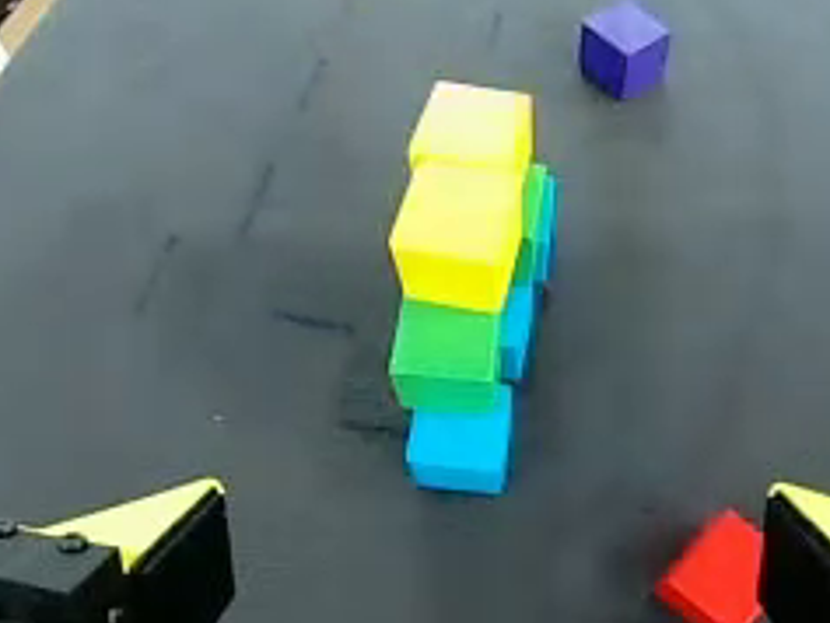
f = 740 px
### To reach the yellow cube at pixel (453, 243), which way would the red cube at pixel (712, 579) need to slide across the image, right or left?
Left

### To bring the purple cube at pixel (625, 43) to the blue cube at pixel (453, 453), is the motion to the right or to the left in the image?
Left

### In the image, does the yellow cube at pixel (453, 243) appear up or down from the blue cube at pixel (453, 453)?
Up

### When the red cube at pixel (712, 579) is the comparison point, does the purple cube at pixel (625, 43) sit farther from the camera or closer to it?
Farther

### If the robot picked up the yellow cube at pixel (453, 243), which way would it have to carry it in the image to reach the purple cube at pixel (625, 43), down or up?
Up

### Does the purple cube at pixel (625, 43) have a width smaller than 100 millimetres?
Yes

